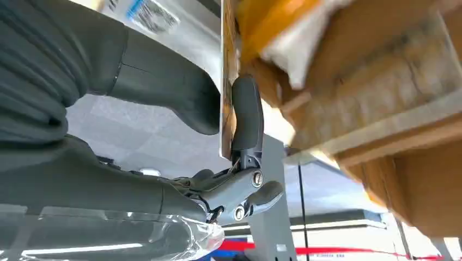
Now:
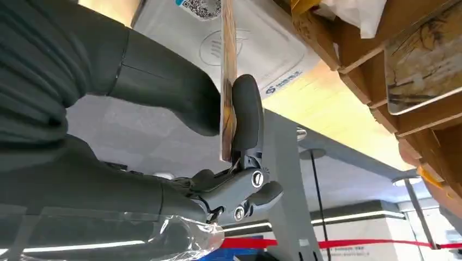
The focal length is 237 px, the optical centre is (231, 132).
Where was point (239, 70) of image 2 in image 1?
hidden
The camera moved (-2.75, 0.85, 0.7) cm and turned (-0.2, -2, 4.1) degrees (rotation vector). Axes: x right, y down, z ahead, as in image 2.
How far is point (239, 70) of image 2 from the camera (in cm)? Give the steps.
In image 1: hidden, so can't triangulate
Depth ≈ 18.1 cm
